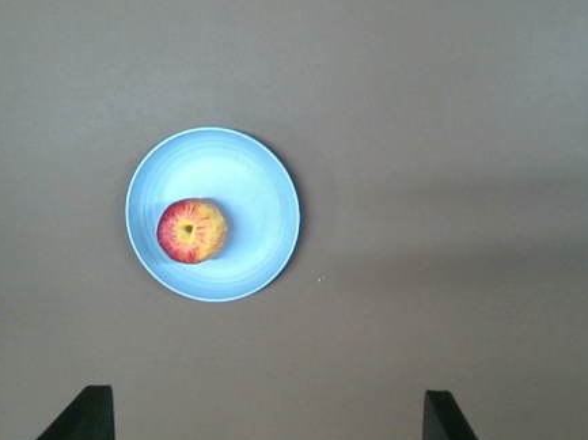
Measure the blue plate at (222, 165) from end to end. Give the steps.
Actual size: about 19.9 cm
Edge pixels: (126, 214), (299, 214)
Size in pixels = 299 - 126 = 173 px
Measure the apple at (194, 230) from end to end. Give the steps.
Actual size: about 7.3 cm
Edge pixels: (158, 230), (226, 230)
Size in pixels = 226 - 158 = 68 px
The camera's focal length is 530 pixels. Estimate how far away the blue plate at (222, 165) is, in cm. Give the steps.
Depth = focal length * actual size / size in pixels = 530 * 19.9 / 173 = 61.0 cm
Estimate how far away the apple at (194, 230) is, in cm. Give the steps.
Depth = focal length * actual size / size in pixels = 530 * 7.3 / 68 = 56.9 cm
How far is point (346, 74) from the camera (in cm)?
58.7
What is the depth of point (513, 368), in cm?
62.7
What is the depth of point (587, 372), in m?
0.622
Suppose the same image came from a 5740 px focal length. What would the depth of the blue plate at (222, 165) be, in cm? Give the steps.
Depth = focal length * actual size / size in pixels = 5740 * 19.9 / 173 = 660.3 cm
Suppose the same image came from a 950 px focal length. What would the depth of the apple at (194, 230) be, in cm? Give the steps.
Depth = focal length * actual size / size in pixels = 950 * 7.3 / 68 = 102.0 cm
